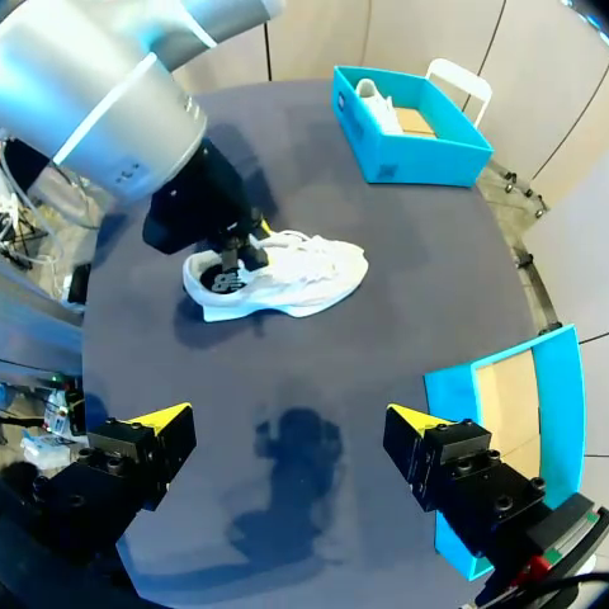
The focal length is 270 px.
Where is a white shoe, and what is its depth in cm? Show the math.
Position in the image: (311, 273)
Edges: (184, 280), (367, 270)
Size in the image = sqrt((367 - 184)^2 + (280 - 270)^2) = 183 px
Actual size ≈ 27.3 cm
Depth = focal length * actual size / size in the image = 270 * 27.3 / 183 = 40.3 cm
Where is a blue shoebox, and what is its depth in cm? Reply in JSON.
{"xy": [452, 159], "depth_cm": 43.2}
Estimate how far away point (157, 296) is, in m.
0.457
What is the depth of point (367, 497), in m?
0.349
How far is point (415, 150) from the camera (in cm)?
41.8
